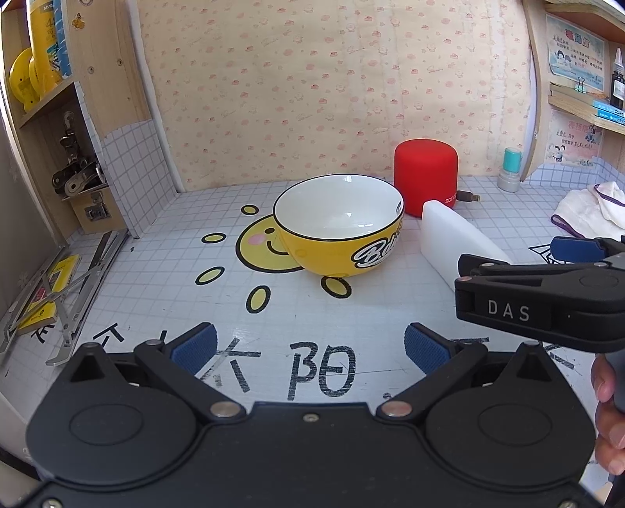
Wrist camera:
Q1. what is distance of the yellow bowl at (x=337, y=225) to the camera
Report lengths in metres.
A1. 0.280 meters.

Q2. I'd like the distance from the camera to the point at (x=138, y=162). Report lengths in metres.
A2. 0.363 meters.

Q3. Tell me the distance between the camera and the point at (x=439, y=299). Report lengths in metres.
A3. 0.227 meters.

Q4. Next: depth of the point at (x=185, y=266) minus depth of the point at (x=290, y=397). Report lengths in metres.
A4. 0.127 meters.

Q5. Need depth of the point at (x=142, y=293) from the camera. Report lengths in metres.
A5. 0.277 meters.

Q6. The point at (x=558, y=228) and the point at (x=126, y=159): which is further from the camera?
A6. The point at (x=126, y=159).

